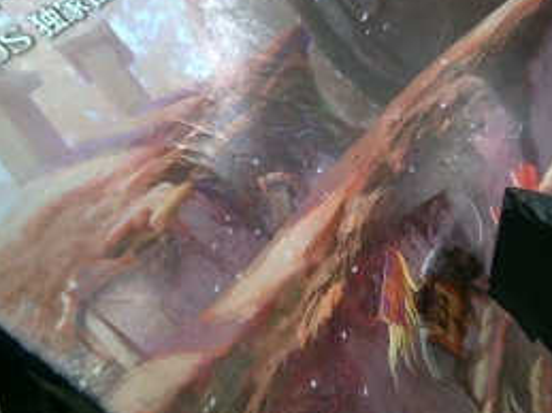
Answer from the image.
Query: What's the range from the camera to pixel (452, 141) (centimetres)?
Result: about 10.6 cm
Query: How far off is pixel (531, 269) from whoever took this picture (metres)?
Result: about 0.085 m
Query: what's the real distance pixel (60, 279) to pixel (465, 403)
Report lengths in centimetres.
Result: about 7.8 cm
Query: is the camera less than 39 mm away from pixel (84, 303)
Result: no
